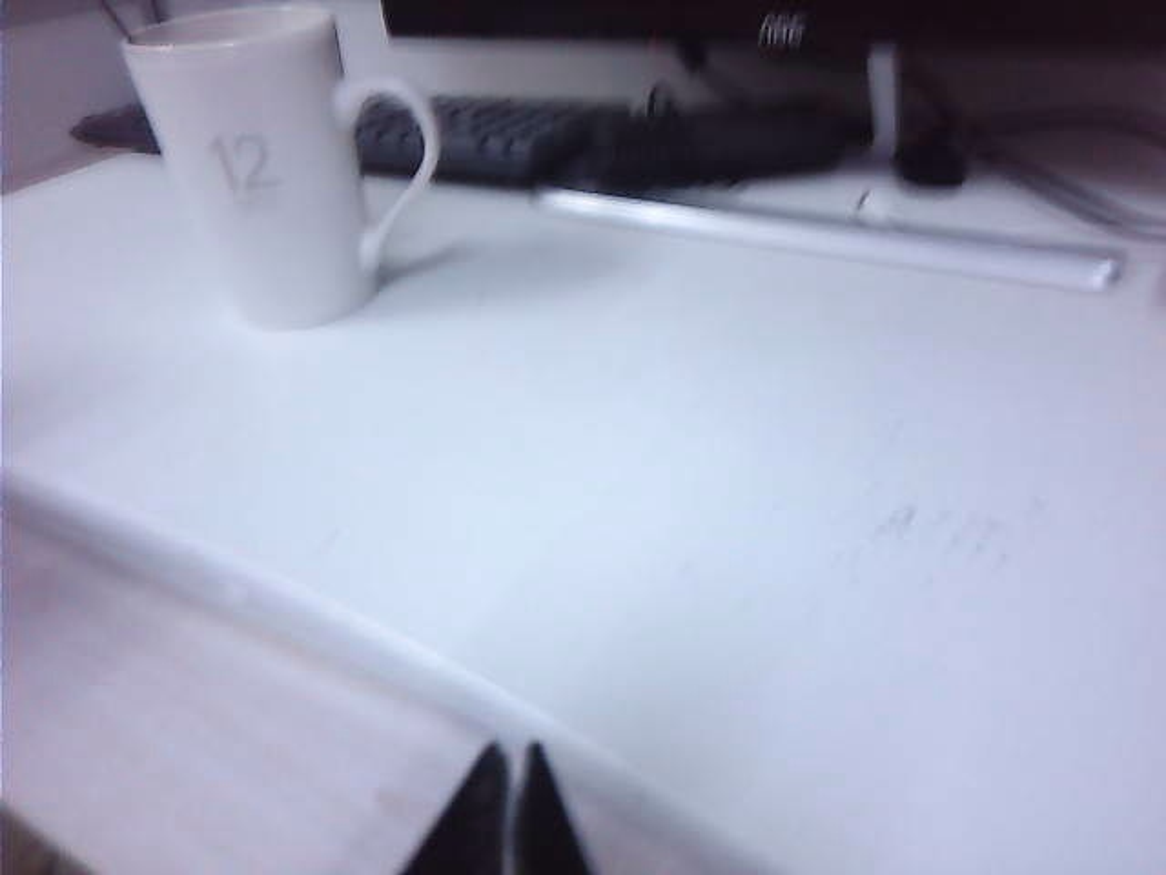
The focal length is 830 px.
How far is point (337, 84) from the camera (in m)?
0.346
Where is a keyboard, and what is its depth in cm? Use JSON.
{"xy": [500, 141], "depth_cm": 51.8}
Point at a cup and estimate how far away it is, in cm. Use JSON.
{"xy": [252, 110], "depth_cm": 32.6}
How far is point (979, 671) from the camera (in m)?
0.204
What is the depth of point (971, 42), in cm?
38.7
